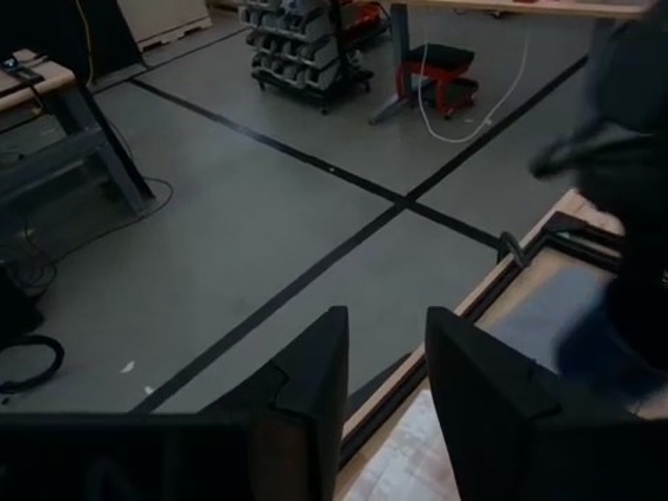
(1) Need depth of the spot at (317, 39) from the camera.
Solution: 332.8 cm
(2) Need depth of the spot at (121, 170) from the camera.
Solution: 256.3 cm
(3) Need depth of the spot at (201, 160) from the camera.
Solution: 320.6 cm
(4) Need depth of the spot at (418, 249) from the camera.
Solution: 216.3 cm
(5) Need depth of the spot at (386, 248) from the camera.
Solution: 220.5 cm
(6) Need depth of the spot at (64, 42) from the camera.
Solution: 407.5 cm
